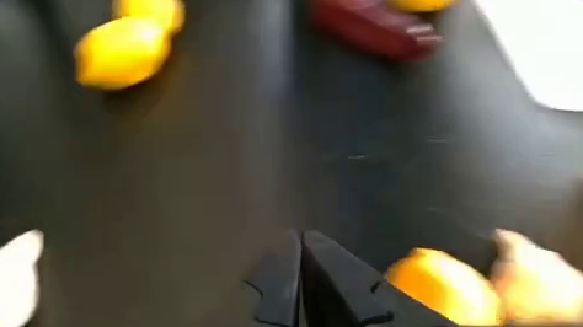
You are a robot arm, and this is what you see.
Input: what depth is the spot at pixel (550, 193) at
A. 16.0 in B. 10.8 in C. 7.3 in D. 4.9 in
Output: B. 10.8 in
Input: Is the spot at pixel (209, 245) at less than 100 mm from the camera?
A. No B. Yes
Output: A. No
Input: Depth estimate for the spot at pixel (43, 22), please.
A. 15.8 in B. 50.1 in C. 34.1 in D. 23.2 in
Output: A. 15.8 in
